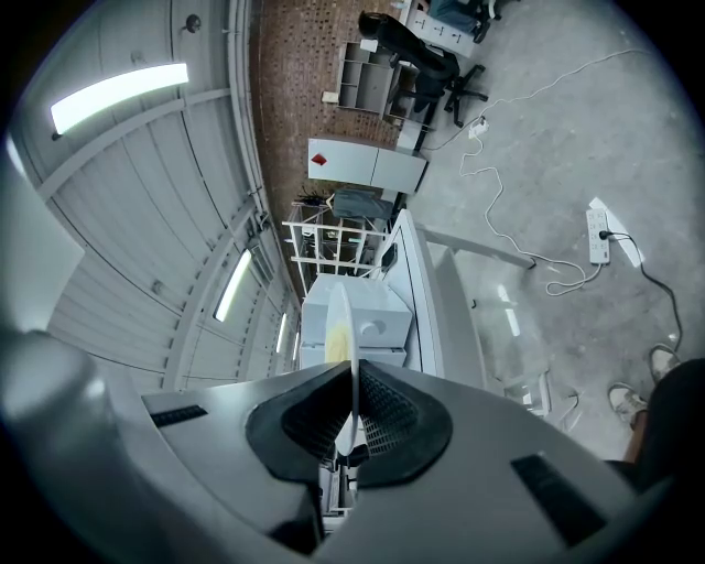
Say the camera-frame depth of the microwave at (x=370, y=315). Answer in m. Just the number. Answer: 0.34
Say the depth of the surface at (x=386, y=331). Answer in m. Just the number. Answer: 0.36
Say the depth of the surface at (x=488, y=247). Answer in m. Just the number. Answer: 0.56
